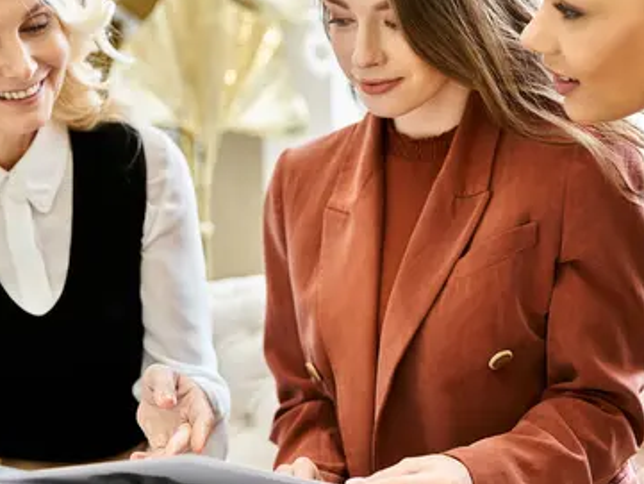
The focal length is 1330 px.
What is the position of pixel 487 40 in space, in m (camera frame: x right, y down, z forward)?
(0.18, -0.22, 1.46)

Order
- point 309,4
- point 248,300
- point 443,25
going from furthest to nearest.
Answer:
point 309,4, point 248,300, point 443,25

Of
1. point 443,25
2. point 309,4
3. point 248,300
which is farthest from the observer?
point 309,4

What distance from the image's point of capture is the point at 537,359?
1.51 meters

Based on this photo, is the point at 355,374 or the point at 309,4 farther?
the point at 309,4

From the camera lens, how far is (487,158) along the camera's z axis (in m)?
1.52

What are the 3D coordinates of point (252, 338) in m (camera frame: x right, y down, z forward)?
(-0.11, 0.16, 2.20)

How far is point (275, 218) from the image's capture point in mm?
1699

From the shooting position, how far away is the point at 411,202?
1.57 metres

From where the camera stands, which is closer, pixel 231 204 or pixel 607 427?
pixel 607 427

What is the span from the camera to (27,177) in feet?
5.71

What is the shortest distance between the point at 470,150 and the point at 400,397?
0.96 feet

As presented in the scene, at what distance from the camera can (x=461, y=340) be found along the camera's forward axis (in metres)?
1.48

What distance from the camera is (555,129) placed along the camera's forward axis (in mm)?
1505

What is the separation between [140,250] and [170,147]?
0.51 ft

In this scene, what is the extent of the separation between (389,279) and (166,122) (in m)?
1.53

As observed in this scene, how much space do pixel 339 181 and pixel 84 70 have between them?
42 cm

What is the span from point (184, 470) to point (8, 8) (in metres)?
0.73

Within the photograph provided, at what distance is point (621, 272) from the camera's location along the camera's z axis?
1.47 metres

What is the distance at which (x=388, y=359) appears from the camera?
1498 mm

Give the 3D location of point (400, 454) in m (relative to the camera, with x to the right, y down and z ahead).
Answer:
(0.09, 0.24, 1.54)

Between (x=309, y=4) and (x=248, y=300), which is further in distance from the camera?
(x=309, y=4)

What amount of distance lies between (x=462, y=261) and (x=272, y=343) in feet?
1.08
